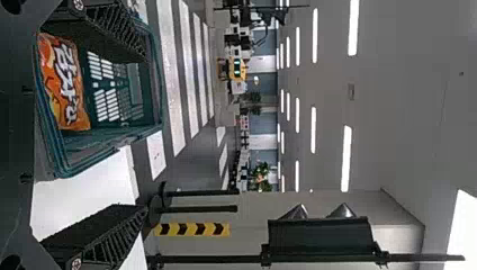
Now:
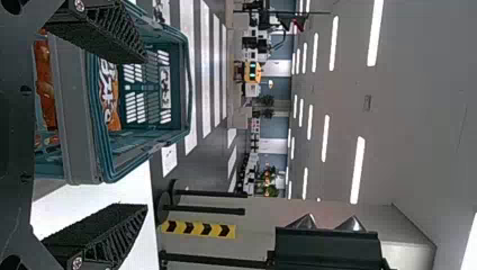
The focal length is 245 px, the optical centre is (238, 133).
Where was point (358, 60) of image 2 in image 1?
[339, 50]
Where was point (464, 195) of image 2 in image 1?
[446, 174]
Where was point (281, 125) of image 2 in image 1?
[270, 120]
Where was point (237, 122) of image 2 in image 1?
[226, 119]
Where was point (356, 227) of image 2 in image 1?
[347, 214]
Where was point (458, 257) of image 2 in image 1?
[444, 233]
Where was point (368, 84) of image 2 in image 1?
[350, 74]
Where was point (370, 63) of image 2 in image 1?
[351, 53]
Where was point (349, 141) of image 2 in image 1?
[336, 130]
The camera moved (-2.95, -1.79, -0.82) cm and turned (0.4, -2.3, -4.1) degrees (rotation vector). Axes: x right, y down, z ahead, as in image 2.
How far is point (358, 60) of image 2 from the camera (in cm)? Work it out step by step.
In image 1: (339, 50)
Lens distortion: small
Without the rotation = (339, 50) rotated by (-0.4, 2.3, 4.1) degrees = (356, 58)
Parallax in x = 356 - 358 = -2 px, too small to triangulate
Depth by eye: about 440.0 cm
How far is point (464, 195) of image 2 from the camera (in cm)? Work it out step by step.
In image 1: (446, 174)
Lens distortion: small
Without the rotation = (446, 174) rotated by (-0.4, 2.3, 4.1) degrees = (460, 193)
Parallax in x = 460 - 464 = -4 px, too small to triangulate
Depth by eye: about 198.5 cm
